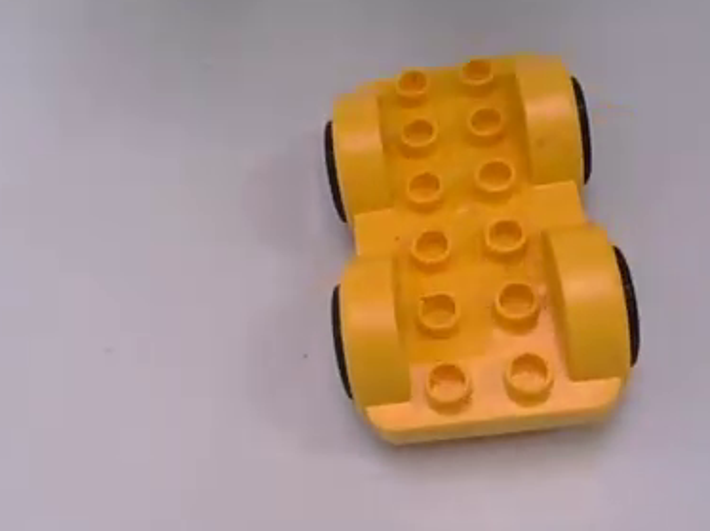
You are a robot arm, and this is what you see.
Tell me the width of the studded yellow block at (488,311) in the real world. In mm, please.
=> 50 mm
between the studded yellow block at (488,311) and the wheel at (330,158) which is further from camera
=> the wheel
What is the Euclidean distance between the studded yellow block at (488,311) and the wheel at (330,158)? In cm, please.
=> 5.8 cm
